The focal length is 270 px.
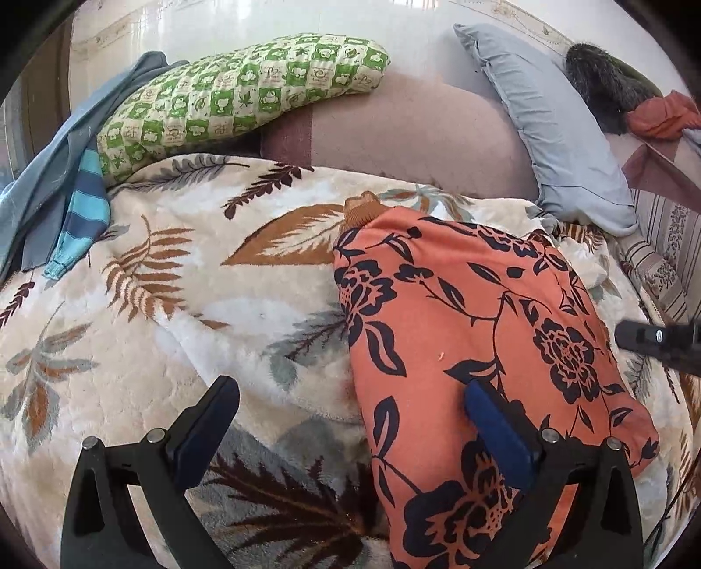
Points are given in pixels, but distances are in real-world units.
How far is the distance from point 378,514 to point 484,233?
220 mm

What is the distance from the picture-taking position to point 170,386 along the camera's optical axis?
14.3cm

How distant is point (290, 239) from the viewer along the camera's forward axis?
10.36 inches

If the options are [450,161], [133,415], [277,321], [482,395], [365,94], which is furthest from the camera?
[450,161]

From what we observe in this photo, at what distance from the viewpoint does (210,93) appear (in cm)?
27.0

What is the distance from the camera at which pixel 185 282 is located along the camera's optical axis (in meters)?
0.21

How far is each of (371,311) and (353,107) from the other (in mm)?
405

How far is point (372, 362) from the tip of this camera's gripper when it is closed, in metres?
0.01

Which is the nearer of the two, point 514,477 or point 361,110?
point 514,477

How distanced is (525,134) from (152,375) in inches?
25.74

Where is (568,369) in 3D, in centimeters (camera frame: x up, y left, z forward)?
(-4.5, -14.5, 12.9)

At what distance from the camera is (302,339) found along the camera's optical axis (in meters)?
0.19

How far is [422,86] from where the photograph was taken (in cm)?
38.8

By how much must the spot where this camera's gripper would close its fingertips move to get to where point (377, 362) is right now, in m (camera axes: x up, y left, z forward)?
(0.004, -0.014, 0.000)

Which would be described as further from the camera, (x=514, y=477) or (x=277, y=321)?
(x=277, y=321)

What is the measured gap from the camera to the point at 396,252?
18.5cm

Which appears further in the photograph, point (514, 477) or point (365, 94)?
point (365, 94)

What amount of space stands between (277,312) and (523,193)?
531 mm

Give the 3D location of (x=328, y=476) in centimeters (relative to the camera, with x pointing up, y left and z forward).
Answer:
(-9.0, 1.1, 11.6)

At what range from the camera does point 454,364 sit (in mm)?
121

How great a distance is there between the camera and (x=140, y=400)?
5.11 inches

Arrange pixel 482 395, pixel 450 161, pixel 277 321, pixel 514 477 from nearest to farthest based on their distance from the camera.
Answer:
1. pixel 514 477
2. pixel 482 395
3. pixel 277 321
4. pixel 450 161

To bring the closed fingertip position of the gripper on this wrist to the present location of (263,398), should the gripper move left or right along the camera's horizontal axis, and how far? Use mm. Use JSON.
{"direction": "left", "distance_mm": 50}

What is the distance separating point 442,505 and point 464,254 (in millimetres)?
172

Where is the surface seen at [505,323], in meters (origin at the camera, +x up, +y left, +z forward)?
(-0.014, -0.097, 0.146)

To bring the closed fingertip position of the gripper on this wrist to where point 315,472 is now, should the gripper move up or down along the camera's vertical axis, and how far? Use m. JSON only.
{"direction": "down", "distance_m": 0.053}

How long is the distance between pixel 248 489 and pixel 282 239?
0.737 ft
